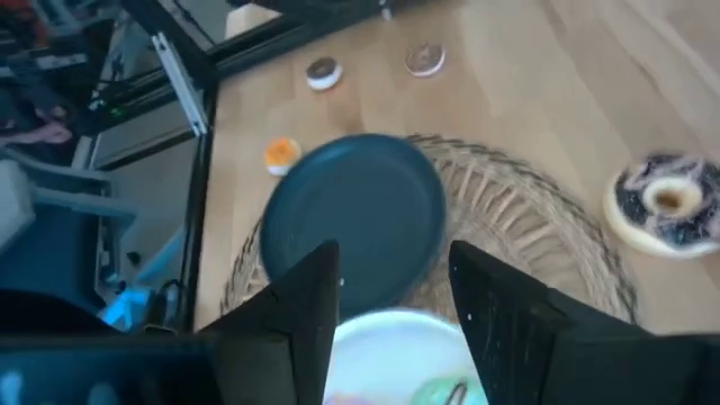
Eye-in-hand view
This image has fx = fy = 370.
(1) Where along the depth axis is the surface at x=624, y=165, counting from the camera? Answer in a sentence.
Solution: I'd say 31.8 centimeters.
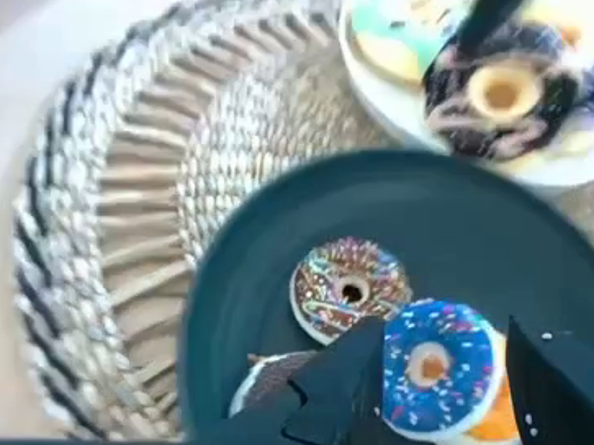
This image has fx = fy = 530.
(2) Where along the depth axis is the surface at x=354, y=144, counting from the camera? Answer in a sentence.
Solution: I'd say 28.8 centimeters.
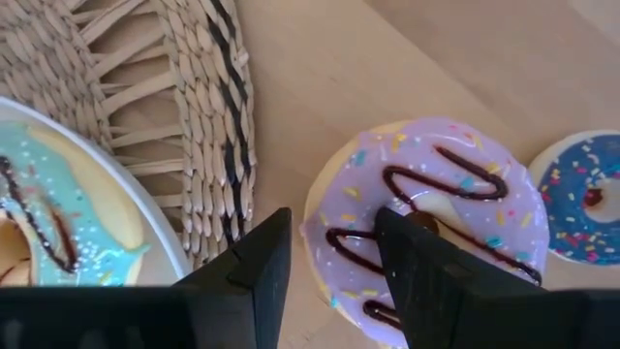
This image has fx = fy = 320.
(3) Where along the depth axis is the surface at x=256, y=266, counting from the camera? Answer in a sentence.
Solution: I'd say 6.6 centimeters.
